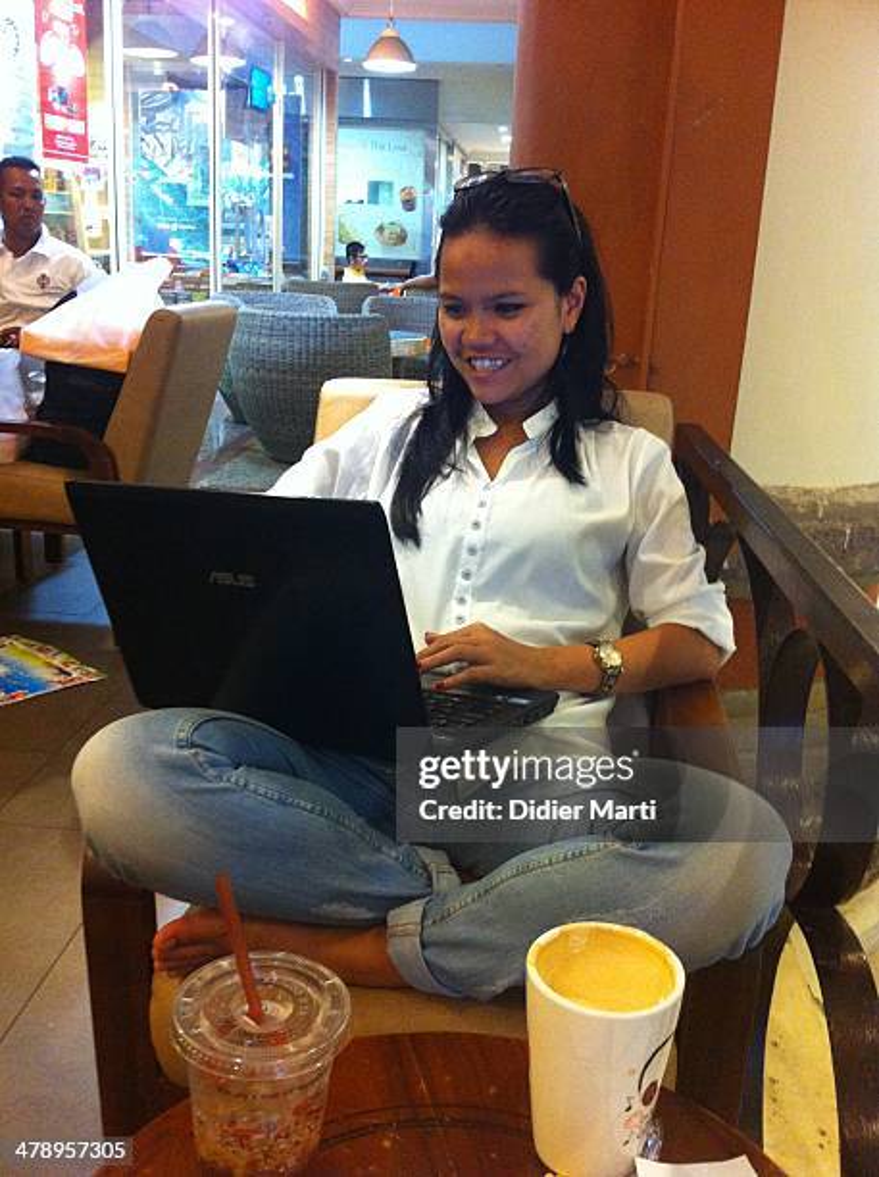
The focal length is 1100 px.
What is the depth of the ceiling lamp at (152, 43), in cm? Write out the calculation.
Edge pixels: (123, 43), (179, 43)
True span ≈ 28.6 cm
Span in the image = 179 - 123 = 56 px
Depth = focal length · true span / span in the image = 1100 · 28.6 / 56 = 561.8 cm
